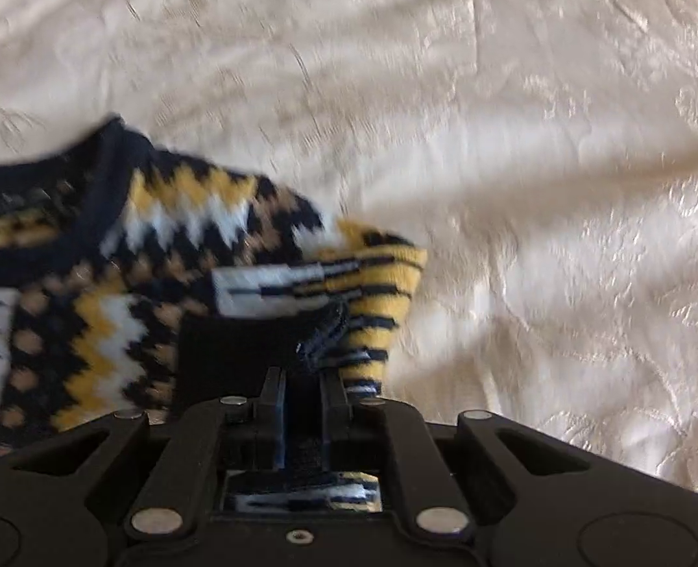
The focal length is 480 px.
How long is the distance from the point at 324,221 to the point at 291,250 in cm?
1.8

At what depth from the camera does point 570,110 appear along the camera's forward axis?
217 mm

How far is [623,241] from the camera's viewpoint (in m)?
0.18

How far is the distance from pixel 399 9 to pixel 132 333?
0.754ft

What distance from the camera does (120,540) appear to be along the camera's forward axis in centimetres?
5.3

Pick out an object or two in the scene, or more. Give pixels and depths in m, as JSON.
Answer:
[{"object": "bedspread", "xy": [556, 167], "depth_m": 0.199}]

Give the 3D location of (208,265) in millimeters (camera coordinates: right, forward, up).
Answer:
(-53, 180, 7)

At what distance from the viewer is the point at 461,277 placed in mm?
186

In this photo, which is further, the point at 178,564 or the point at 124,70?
the point at 124,70

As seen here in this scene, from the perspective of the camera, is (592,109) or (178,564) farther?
(592,109)

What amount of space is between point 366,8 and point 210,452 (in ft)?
0.86

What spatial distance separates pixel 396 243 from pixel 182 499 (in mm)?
134

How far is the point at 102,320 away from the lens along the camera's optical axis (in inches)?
6.58

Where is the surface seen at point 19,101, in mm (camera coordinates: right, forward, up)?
(-195, 226, 109)

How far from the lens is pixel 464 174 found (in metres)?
0.20

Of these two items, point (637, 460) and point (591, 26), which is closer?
point (637, 460)

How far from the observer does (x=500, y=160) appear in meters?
0.20

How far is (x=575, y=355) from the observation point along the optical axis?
0.558 feet
